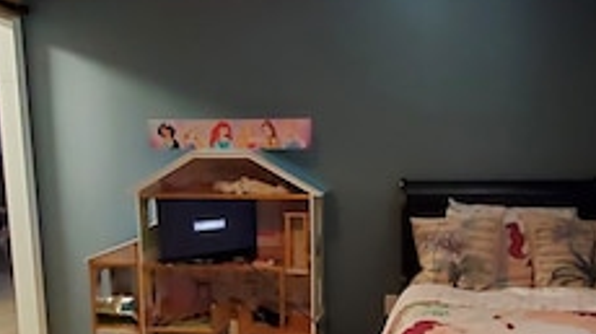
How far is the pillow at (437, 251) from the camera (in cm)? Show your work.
Endpoints: (434, 217), (434, 283)
Real span ≈ 30.8 cm
Apparent span = 283 - 217 = 66 px
Focal length ≈ 630 px
Depth = focal length × real span / apparent span = 630 × 30.8 / 66 = 294.0 cm
